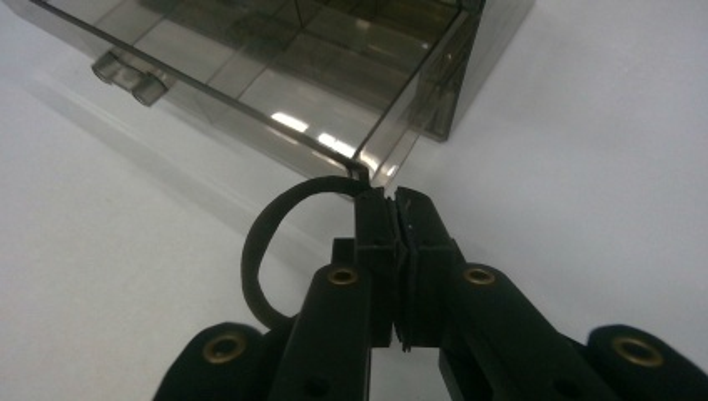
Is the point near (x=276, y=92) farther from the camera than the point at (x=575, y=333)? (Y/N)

Y.

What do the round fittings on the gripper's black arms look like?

brass-coloured rings

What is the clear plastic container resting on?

The clear plastic container is resting on a white surface.

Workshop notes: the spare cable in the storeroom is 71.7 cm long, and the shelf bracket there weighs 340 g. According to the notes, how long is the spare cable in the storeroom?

The spare cable in the storeroom is 71.7 cm long.

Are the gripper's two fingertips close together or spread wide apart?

close together

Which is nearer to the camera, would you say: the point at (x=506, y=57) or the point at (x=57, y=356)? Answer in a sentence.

Between the point at (x=506, y=57) and the point at (x=57, y=356), the one more in the foreground is the point at (x=57, y=356).

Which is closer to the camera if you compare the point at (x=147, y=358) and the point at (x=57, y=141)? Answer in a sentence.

The nearer to the camera, of the point at (x=147, y=358) and the point at (x=57, y=141), is the point at (x=147, y=358).

